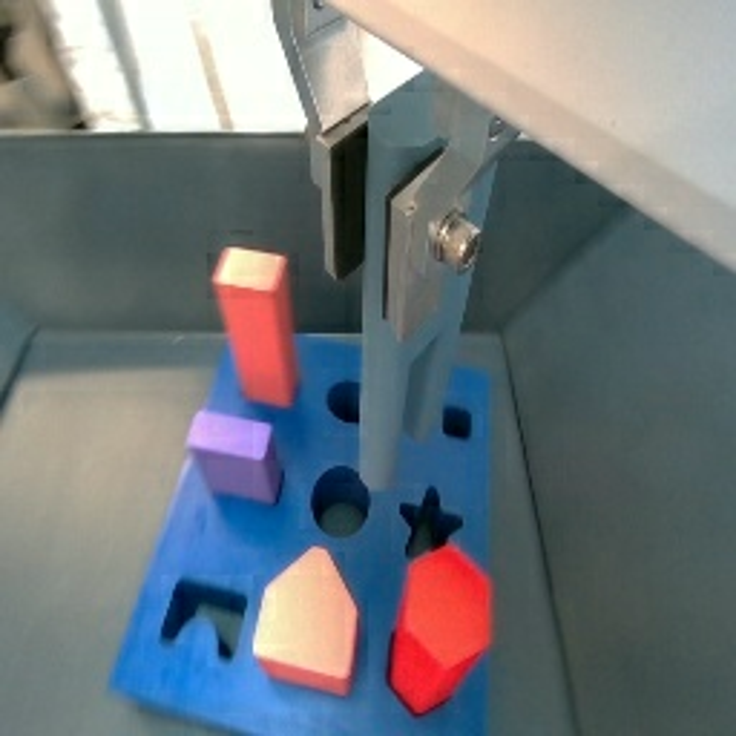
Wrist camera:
Is it pixel 242,616 or pixel 357,107 that's farther from the camera? Answer: pixel 242,616
Estimate how far pixel 44,662 lies from pixel 357,107 in the physical scene. Answer: around 36.9 centimetres
In this photo, does pixel 44,662 lie less than 10 centimetres from the point the shot was taken from? Reply YES or NO. Answer: NO
Looking at this photo, what's the depth of pixel 398,642? Answer: around 22.9 centimetres
How far back from the lens is pixel 245,271? Answer: around 29.2 centimetres
Depth to pixel 544,636, please. Answer: around 33.3 centimetres
What's the distance from my viewpoint to pixel 570,504? Answer: around 35.1 centimetres
